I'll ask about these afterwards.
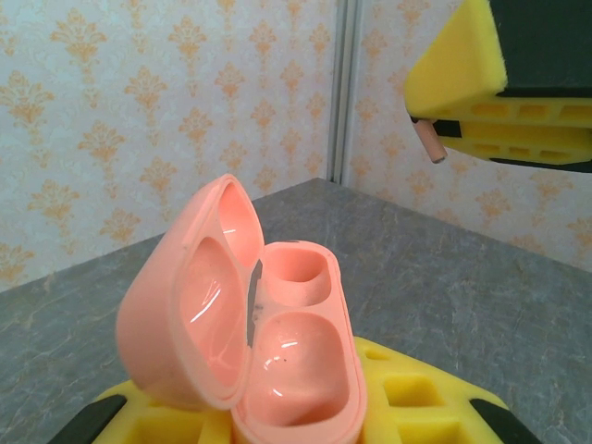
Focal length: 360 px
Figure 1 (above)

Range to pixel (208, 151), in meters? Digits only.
0.603
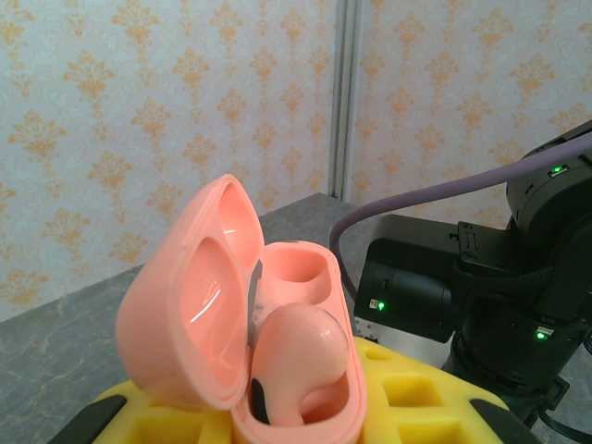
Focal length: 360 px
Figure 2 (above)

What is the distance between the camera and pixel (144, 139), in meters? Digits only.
0.523
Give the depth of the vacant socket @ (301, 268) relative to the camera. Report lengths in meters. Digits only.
0.096
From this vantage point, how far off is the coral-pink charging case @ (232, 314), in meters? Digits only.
0.067
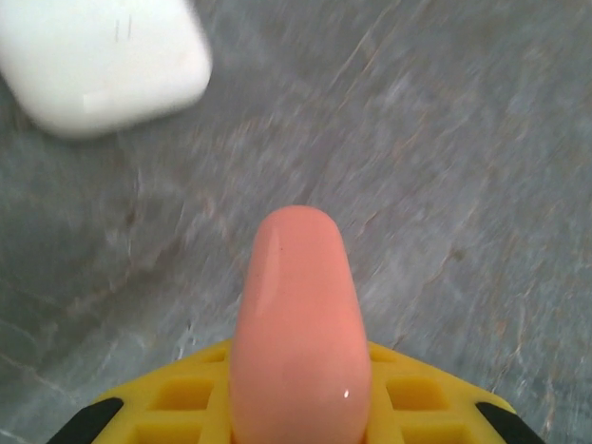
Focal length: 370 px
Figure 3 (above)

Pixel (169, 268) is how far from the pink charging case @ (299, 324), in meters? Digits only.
0.084
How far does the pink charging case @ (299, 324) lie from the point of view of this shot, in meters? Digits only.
0.057
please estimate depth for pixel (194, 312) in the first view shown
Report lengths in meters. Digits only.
0.061
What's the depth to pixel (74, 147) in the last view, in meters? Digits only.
0.116
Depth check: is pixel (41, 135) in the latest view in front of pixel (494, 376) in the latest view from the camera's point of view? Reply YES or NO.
YES
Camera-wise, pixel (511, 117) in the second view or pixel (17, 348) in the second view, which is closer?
pixel (17, 348) in the second view
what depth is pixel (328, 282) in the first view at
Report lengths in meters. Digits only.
0.082
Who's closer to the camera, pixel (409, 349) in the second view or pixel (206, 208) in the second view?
pixel (206, 208) in the second view
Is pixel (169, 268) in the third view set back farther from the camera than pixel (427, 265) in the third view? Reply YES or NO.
NO
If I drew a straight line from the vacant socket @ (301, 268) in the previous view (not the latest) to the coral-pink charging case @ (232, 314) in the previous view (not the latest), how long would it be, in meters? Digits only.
0.032
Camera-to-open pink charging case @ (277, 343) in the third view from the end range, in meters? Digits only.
0.069
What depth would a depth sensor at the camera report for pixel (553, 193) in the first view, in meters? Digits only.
0.571
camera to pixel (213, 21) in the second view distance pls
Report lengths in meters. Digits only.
0.539
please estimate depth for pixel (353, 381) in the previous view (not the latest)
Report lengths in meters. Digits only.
0.059
